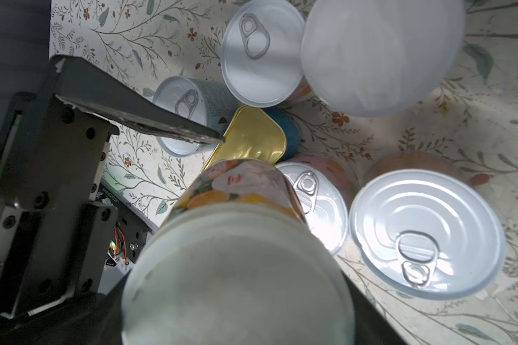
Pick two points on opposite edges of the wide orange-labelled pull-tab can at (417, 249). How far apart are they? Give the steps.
Physical size ≈ 7.4 cm
Edge pixels: (395, 288), (459, 179)
Apparent size = sqrt((459 - 395)^2 + (288 - 179)^2) = 126 px
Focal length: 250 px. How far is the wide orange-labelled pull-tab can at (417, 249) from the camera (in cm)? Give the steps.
Distance from the camera = focal length * physical size / apparent size = 250 * 7.4 / 126 = 14.7 cm
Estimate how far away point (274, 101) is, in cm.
19.2
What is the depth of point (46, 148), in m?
0.12
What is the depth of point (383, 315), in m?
0.08
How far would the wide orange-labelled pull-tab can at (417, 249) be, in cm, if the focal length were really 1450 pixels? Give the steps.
Distance from the camera = focal length * physical size / apparent size = 1450 * 7.4 / 126 = 85.2 cm
